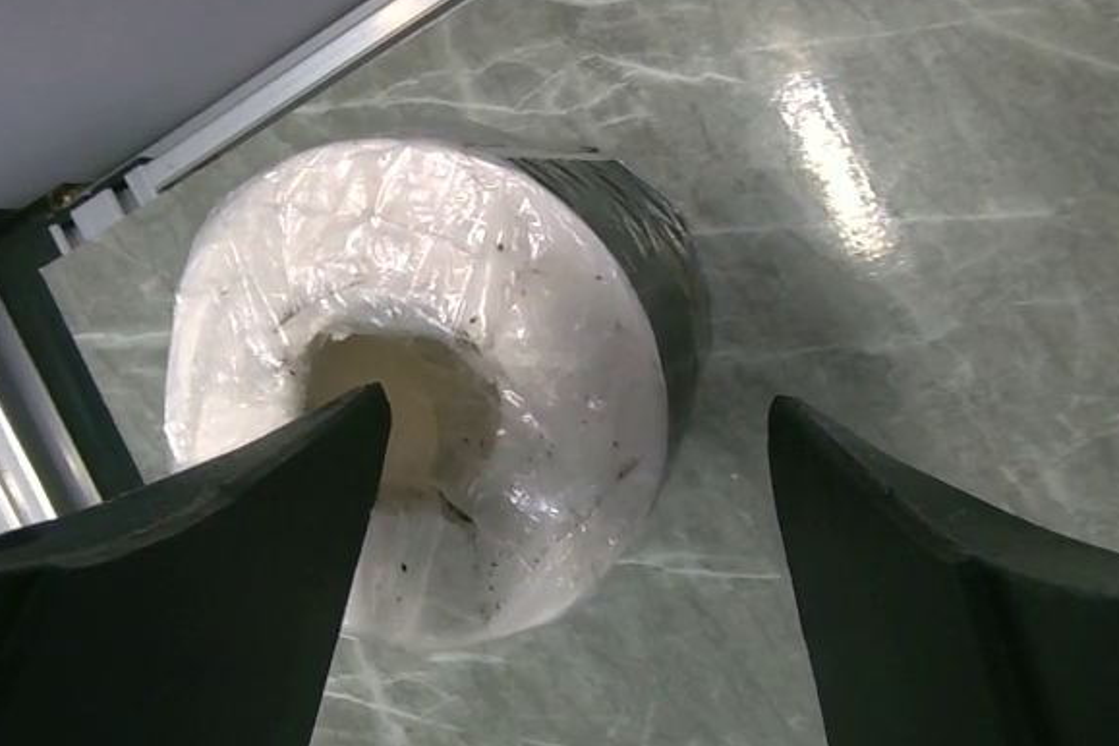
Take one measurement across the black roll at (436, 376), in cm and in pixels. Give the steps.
Real size ≈ 9.2 cm
Opposite edges: (410, 648), (458, 148)
Size in the image = sqrt((458 - 410)^2 + (648 - 148)^2) = 502 px
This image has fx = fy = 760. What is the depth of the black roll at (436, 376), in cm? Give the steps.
Depth = focal length * real size / size in the image = 760 * 9.2 / 502 = 13.9 cm
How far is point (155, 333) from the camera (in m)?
0.27
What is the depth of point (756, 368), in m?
0.23
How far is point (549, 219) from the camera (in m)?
0.12
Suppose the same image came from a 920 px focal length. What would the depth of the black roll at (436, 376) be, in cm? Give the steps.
Depth = focal length * real size / size in the image = 920 * 9.2 / 502 = 16.9 cm
